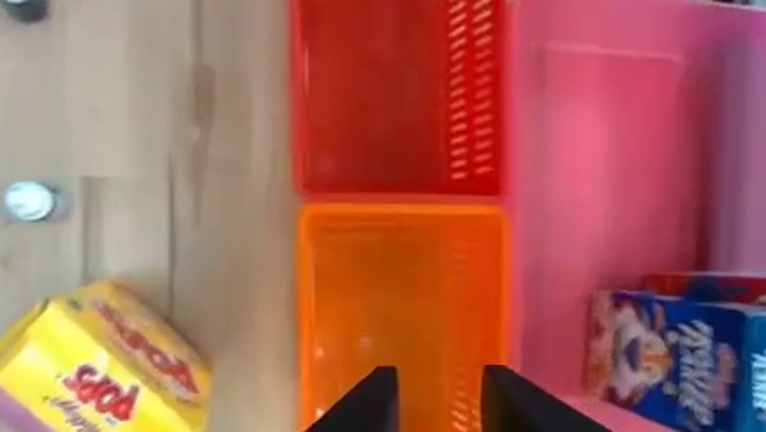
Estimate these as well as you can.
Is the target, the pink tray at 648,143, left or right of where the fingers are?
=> I'm going with right.
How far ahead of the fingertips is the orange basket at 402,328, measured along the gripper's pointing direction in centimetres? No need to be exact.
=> 23 cm.
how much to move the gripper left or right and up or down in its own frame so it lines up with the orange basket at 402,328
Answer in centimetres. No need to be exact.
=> Shift 1 cm left and 9 cm down.
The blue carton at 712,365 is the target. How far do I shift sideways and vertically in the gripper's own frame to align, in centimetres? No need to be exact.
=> You'd move 15 cm right and 8 cm down.
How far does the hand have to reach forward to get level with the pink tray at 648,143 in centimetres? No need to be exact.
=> It's 31 cm.
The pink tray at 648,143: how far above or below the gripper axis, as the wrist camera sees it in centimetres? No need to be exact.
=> Go 2 cm up.
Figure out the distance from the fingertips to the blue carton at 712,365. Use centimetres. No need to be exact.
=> Estimated at 24 cm.
